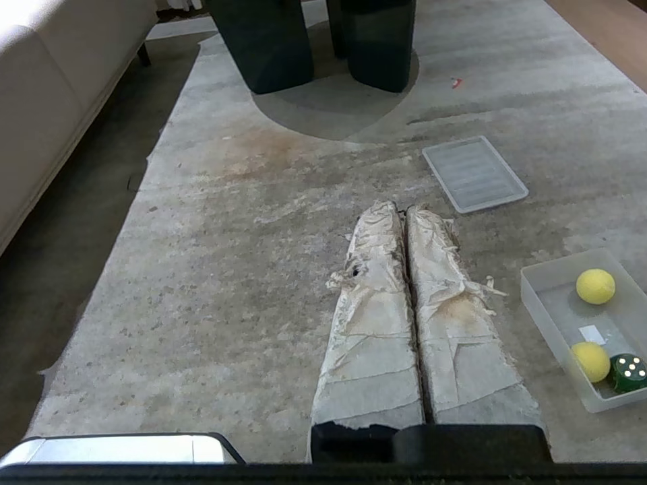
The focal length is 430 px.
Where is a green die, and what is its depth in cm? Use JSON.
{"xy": [630, 371], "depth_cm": 67.3}
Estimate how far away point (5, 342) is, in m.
0.918
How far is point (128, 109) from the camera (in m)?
1.592
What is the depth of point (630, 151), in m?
1.113
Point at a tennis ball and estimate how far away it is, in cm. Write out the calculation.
Position in the image: (594, 283)
Edges: (595, 269), (595, 304)
Apparent span = 304 - 269 = 35 px
True span ≈ 6.5 cm
Depth = focal length · true span / apparent span = 430 · 6.5 / 35 = 79.9 cm
